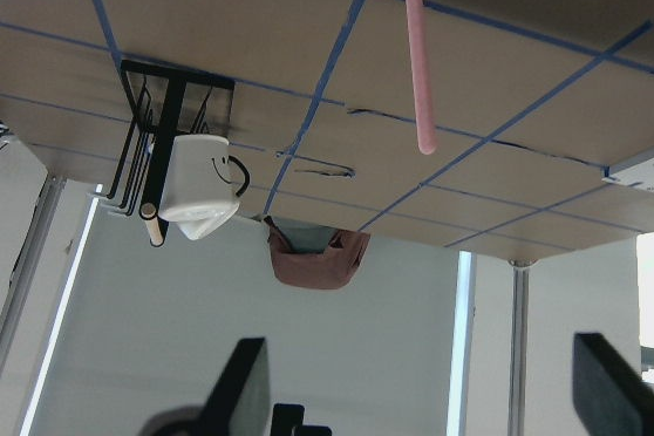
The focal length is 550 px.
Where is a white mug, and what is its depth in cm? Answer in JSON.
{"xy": [199, 201], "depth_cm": 63.4}
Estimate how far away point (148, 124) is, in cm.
77.8
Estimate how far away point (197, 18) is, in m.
0.545
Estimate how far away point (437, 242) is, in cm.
140.6
